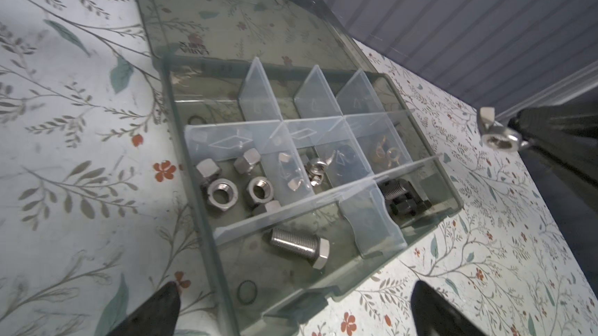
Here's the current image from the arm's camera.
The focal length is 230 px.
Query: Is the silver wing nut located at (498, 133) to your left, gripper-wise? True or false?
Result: False
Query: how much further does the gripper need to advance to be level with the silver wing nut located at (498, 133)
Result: Around 78 millimetres forward.
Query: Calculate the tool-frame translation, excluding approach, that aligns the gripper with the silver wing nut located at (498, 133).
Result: Shift 131 millimetres right and 35 millimetres up.
